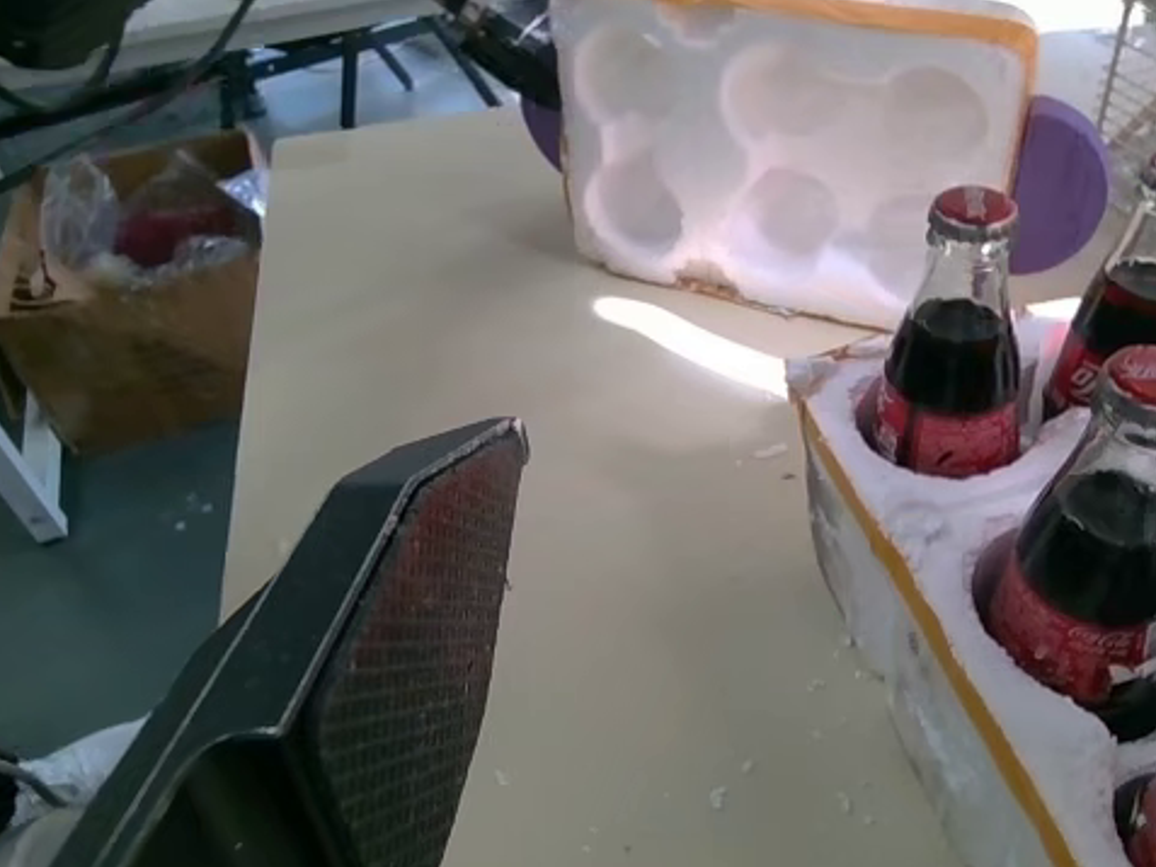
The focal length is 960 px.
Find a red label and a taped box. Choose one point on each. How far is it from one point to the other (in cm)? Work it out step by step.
Red label: at (1077, 657), depth ~ 26.5 cm
Taped box: at (1023, 771), depth ~ 24.7 cm
Offset across the image ~ 3.2 cm
Depth offset = 26.5 - 24.7 = 1.8 cm
Straight-line distance = sqrt(offset across the image**2 + depth offset**2) = sqrt(3.2**2 + 1.8**2) = 3.7 cm
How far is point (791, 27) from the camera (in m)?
0.451
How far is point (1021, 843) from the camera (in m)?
0.259
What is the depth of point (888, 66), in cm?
44.7
